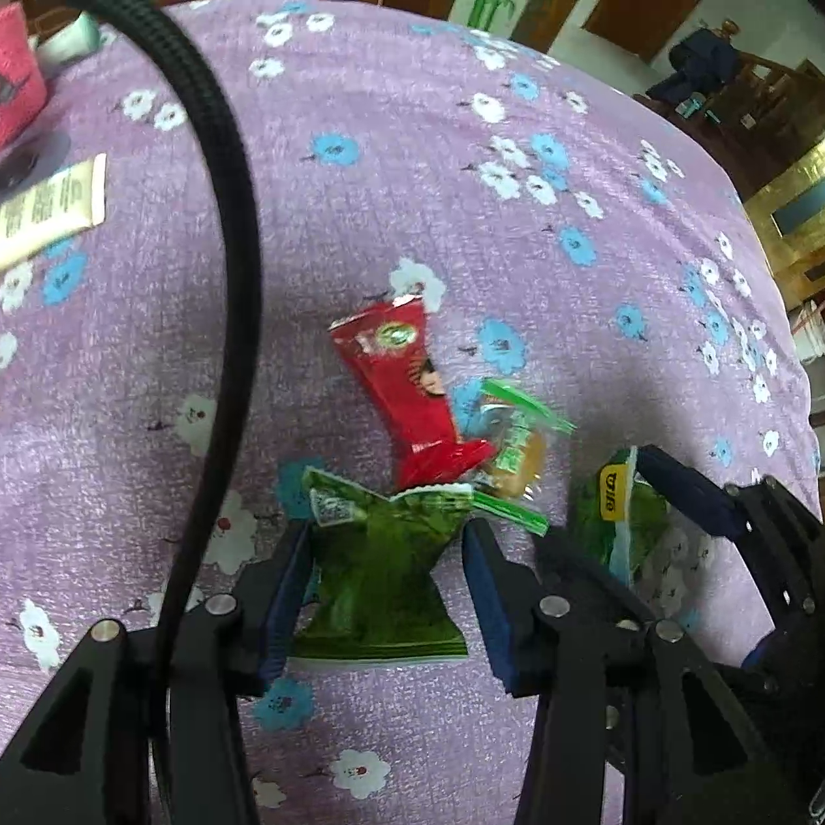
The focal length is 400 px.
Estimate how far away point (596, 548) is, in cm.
12.5
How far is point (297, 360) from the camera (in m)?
0.131
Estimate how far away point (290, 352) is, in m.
0.131
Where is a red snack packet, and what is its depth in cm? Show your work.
Pixel: (380, 342)
Edge pixels: (371, 307), (453, 482)
Apparent span = sqrt((453 - 371)**2 + (482 - 307)**2) = 193 px
Actual span ~ 6.4 cm
Distance = focal length * actual span / apparent span = 400 * 6.4 / 193 = 13.3 cm
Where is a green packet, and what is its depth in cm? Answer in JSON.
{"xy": [616, 517], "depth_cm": 11.9}
